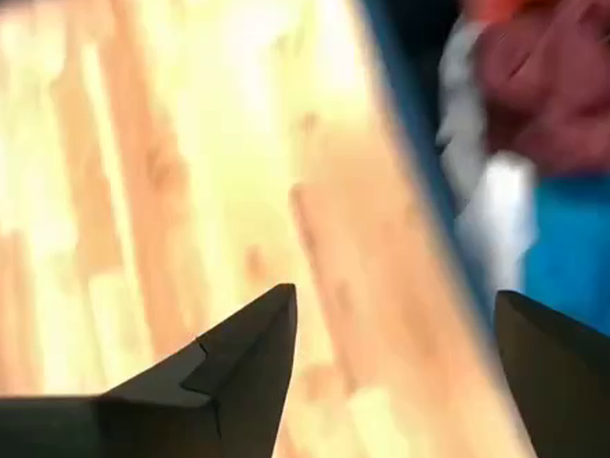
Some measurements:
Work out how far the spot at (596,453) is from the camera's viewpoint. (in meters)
0.064 m.
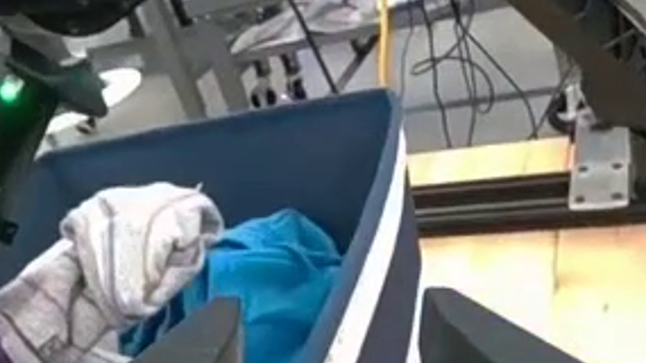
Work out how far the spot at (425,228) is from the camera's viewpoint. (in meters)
0.744 m.
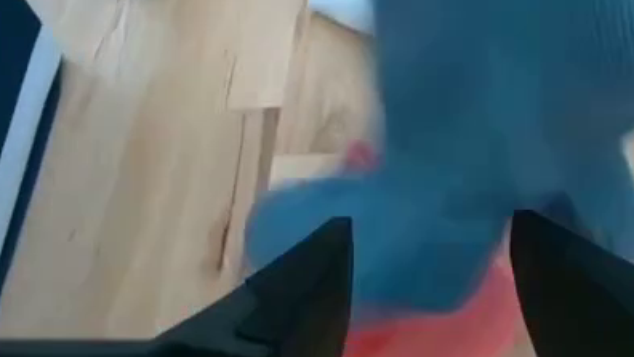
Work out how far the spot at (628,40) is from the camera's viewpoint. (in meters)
0.080 m.
